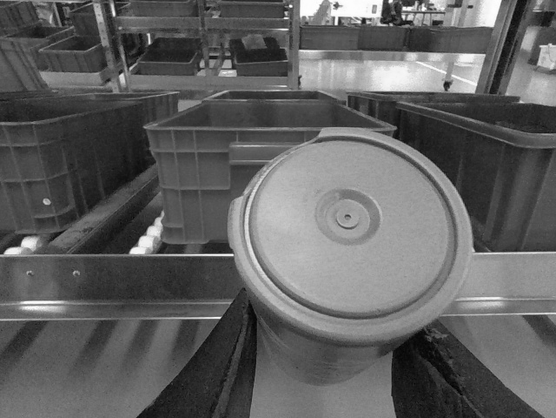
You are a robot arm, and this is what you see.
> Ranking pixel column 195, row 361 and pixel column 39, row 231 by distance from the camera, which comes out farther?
pixel column 39, row 231
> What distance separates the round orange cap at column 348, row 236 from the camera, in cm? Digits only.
6.4
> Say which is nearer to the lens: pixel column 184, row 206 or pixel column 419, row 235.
pixel column 419, row 235
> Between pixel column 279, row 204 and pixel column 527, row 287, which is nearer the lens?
pixel column 279, row 204
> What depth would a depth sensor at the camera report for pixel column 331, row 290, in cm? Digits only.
6.0
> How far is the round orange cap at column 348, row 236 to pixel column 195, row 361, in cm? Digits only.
4.1
